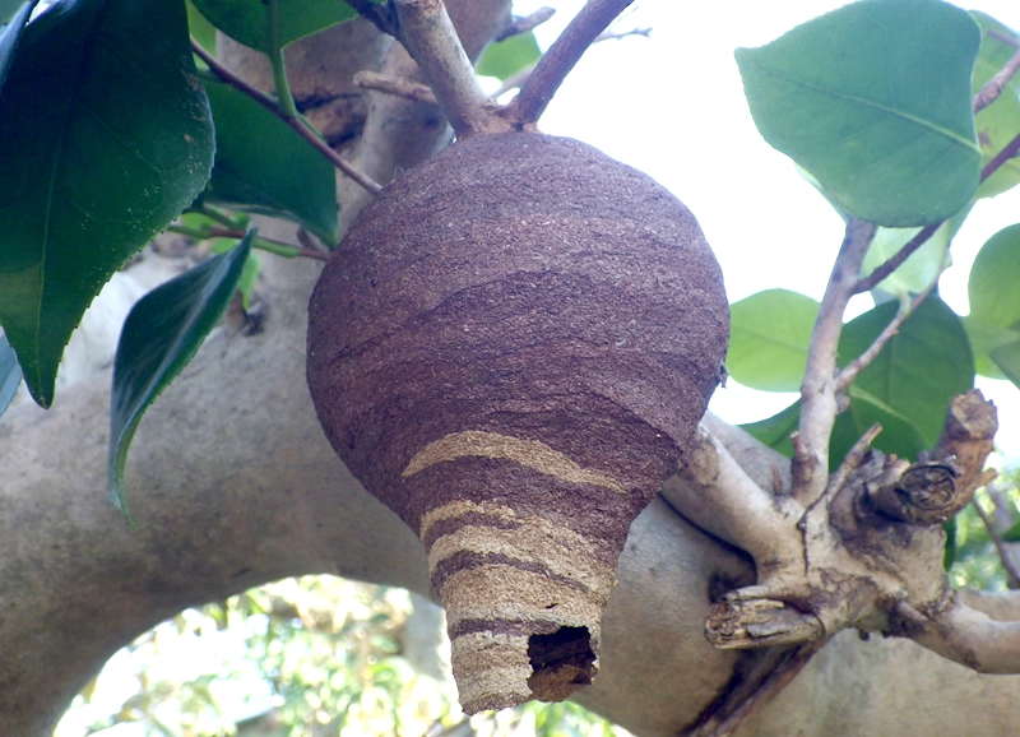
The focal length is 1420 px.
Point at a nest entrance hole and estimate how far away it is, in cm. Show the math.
Location: (560, 663)
Edges: (536, 698), (585, 627)
Apparent size = sqrt((585 - 536)^2 + (698 - 627)^2) = 86 px
Real size: about 1.5 cm
Distance = focal length * real size / apparent size = 1420 * 1.5 / 86 = 24.8 cm
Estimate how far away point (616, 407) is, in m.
0.249
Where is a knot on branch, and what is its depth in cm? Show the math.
Location: (921, 494)
Edges: (871, 501), (959, 487)
Apparent size = sqrt((959 - 871)^2 + (501 - 487)^2) = 89 px
Real size: about 1.8 cm
Distance = focal length * real size / apparent size = 1420 * 1.8 / 89 = 28.7 cm
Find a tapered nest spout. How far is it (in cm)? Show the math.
Location: (517, 603)
Edges: (476, 504), (557, 700)
Apparent size = sqrt((557 - 476)^2 + (700 - 504)^2) = 212 px
Real size: about 3.6 cm
Distance = focal length * real size / apparent size = 1420 * 3.6 / 212 = 24.1 cm
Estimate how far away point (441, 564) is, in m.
0.248
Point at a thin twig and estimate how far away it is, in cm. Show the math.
Location: (825, 366)
Edges: (802, 501), (853, 218)
Apparent size = sqrt((853 - 802)^2 + (501 - 218)^2) = 288 px
Real size: about 6.5 cm
Distance = focal length * real size / apparent size = 1420 * 6.5 / 288 = 32.0 cm
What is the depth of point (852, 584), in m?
0.299
